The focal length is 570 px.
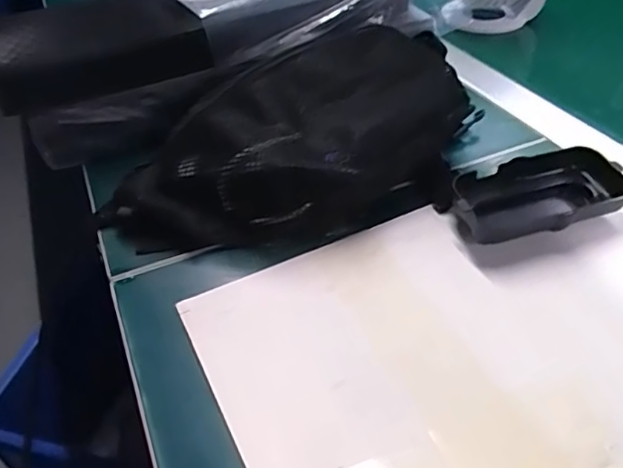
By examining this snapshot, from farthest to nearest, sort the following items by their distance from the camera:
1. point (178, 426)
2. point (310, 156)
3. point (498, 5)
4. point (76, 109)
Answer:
point (498, 5), point (76, 109), point (310, 156), point (178, 426)

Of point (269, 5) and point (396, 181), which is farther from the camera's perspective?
point (269, 5)

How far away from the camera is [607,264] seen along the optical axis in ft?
1.194

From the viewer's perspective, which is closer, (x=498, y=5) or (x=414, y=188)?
(x=414, y=188)

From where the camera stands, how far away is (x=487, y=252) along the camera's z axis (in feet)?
1.197

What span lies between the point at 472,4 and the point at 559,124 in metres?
0.171

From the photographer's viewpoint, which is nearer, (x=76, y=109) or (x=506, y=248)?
(x=506, y=248)

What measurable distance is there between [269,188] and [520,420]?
19.5 centimetres

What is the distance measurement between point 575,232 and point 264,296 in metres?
0.201

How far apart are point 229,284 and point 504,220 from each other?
0.603 ft

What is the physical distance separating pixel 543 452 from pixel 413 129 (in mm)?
201

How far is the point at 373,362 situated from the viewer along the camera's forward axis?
309mm

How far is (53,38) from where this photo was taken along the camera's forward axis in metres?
0.418

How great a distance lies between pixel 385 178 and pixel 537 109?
0.214 meters

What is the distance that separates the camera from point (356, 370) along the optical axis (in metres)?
0.307

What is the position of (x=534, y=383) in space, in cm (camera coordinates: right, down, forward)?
(11.5, 7.7, 30.9)

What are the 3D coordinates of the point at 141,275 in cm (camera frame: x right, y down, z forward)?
(-11.0, 2.7, 36.5)

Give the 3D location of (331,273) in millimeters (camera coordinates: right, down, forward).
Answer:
(12, 24, 357)

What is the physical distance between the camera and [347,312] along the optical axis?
0.334 metres

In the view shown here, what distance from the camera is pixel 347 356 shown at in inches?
12.32

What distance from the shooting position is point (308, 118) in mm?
394

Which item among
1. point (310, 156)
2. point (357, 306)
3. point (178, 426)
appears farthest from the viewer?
point (310, 156)

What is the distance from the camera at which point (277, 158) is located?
0.368m
